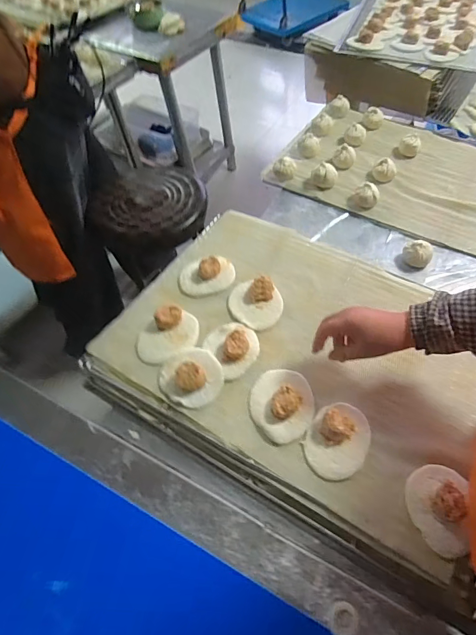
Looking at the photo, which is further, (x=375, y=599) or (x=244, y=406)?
(x=244, y=406)

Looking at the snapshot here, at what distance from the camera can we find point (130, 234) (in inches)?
40.95

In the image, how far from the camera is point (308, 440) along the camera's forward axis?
0.53 meters

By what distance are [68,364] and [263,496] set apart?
4.107 feet

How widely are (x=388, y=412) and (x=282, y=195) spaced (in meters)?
0.53

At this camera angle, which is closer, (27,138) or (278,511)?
(278,511)

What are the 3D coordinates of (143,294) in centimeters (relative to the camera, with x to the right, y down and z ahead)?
(-16.5, -4.7, 72.3)

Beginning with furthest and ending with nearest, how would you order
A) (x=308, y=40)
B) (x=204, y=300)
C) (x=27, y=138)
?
(x=308, y=40) > (x=27, y=138) > (x=204, y=300)

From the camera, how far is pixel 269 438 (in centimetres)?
54.5

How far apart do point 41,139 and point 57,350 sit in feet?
3.01

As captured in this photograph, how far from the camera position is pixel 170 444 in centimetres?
59.0

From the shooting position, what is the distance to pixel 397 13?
108.9cm

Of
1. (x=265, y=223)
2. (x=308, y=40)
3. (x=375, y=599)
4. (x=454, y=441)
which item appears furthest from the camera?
(x=308, y=40)

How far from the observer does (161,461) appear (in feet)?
1.91

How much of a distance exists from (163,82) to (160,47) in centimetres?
18.4

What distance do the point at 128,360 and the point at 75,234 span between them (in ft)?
1.96

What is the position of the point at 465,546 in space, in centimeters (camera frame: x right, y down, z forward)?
(26.8, 26.6, 44.5)

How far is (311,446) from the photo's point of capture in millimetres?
528

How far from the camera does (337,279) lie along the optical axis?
677 mm

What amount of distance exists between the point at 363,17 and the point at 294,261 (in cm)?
102.7

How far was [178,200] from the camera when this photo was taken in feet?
3.54

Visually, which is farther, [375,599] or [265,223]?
[265,223]

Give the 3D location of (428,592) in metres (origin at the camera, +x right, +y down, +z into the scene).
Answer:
(0.222, 0.314, 0.451)
